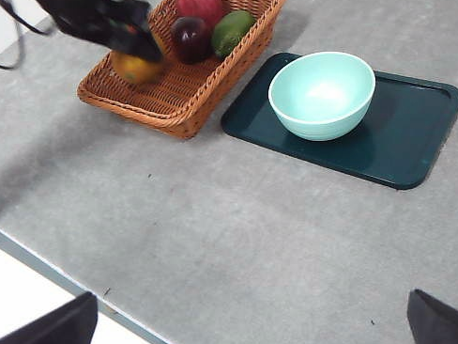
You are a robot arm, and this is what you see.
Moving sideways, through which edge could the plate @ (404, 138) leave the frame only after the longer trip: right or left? Left.
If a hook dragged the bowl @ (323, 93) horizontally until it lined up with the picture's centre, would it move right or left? Left.
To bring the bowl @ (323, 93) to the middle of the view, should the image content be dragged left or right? Left.
